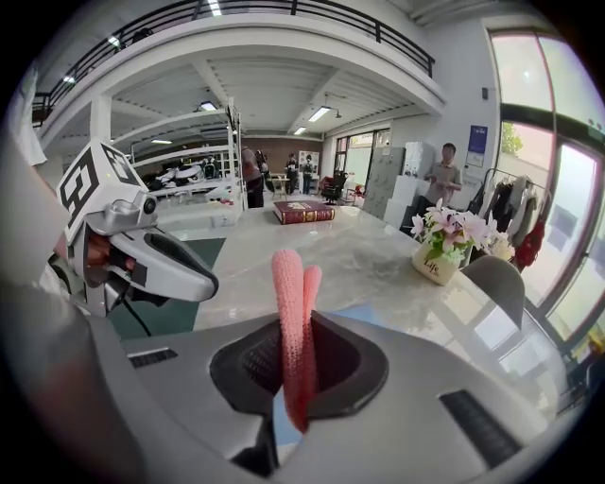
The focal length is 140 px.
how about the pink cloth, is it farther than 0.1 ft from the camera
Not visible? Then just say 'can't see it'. Yes
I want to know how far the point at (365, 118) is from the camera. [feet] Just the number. 10
